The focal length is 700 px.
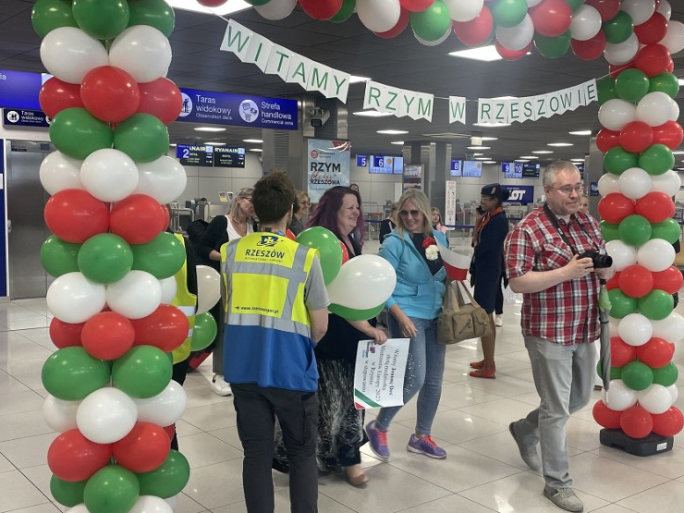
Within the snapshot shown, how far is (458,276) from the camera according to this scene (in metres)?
3.69

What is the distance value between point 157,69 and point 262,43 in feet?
2.74

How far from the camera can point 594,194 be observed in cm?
1435

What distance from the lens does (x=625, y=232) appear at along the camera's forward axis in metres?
4.09

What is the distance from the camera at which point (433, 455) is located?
4021mm

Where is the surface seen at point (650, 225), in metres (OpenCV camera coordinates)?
(1.81, -0.18, 4.09)

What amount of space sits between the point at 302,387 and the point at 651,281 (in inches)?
94.9

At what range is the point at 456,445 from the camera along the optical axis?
4.23 metres

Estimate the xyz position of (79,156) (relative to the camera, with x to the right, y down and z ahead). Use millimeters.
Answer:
(-916, -349, 2486)

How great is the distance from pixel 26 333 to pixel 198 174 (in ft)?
55.4

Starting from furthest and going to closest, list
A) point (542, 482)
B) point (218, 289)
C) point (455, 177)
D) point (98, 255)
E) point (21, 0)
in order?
point (455, 177), point (21, 0), point (542, 482), point (218, 289), point (98, 255)

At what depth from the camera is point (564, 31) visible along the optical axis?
13.1 feet

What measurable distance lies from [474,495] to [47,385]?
6.96ft

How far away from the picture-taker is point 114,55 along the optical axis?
8.14 ft

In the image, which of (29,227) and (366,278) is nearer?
(366,278)

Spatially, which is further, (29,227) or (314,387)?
(29,227)

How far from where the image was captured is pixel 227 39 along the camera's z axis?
3073mm

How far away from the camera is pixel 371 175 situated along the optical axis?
92.7 feet

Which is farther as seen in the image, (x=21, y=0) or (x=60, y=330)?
(x=21, y=0)

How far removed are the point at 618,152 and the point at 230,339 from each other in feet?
8.89

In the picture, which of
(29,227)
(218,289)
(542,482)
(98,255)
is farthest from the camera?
(29,227)

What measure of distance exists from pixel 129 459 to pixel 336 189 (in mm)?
1654

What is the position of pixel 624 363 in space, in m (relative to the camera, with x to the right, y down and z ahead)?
(1.69, 0.64, 4.17)
